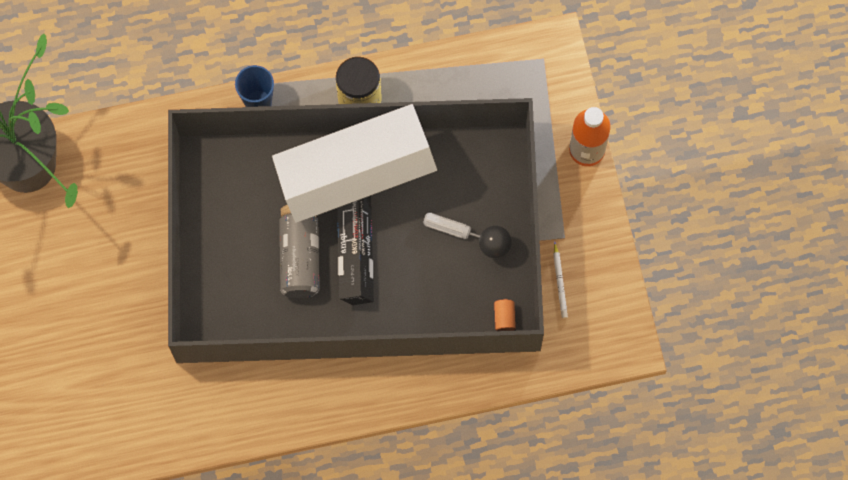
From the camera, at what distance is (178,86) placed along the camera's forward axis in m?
4.876

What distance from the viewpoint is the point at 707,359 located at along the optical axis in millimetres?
4701

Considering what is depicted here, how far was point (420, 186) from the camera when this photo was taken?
12.543 ft

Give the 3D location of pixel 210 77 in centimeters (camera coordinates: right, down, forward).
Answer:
(-45.8, -34.9, 488.2)

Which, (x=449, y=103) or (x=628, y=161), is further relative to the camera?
(x=628, y=161)

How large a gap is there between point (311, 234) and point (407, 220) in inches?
6.76

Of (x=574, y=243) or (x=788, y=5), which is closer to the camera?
(x=574, y=243)

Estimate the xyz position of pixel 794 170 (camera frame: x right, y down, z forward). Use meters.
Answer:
(0.785, -0.147, 4.817)

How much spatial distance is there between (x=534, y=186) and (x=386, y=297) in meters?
0.311

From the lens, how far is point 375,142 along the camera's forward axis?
3699mm

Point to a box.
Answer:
(354, 163)

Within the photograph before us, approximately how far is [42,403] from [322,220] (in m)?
0.551

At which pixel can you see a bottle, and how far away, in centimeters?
(589, 137), 371.6 centimeters

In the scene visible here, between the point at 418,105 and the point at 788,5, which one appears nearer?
the point at 418,105

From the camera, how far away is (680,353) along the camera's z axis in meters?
4.705

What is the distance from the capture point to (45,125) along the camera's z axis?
3729 millimetres

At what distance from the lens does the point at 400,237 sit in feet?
12.460

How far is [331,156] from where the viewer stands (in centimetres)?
370.3

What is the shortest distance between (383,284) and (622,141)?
1.203 metres
